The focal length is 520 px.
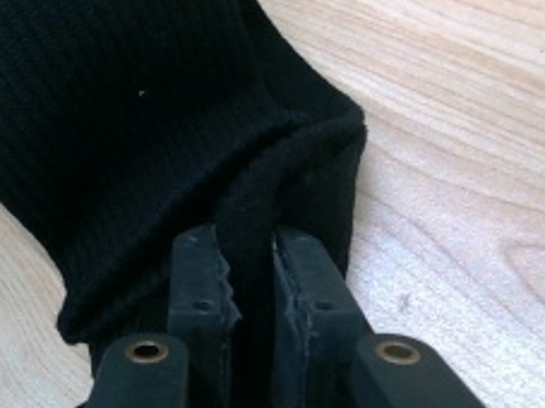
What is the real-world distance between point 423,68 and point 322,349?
0.11m

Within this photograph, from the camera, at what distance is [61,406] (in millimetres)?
132

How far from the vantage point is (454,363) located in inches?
4.79

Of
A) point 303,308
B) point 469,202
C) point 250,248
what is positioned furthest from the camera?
point 469,202

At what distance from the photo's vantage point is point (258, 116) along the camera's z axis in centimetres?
10.7

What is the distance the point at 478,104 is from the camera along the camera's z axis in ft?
0.48

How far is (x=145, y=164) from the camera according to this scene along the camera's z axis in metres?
0.11

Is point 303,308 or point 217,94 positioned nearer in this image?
point 303,308

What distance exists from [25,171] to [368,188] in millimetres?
86

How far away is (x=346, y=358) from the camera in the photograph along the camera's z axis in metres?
0.07

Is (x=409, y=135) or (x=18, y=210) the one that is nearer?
(x=18, y=210)

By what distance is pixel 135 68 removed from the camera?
0.10m

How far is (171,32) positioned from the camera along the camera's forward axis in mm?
102

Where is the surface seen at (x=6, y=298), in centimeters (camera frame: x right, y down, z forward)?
(-8.1, 2.9, 14.8)

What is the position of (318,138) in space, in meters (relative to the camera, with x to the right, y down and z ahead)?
(0.008, -0.013, 0.105)

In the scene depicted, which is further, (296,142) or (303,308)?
(296,142)

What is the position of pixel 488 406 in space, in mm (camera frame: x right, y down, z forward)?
(46, 44, 117)

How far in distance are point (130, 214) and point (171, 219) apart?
0.033ft

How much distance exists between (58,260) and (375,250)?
0.08 meters

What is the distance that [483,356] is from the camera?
0.398 ft

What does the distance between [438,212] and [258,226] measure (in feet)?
0.20

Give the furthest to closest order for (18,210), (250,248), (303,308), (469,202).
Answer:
(469,202), (18,210), (250,248), (303,308)
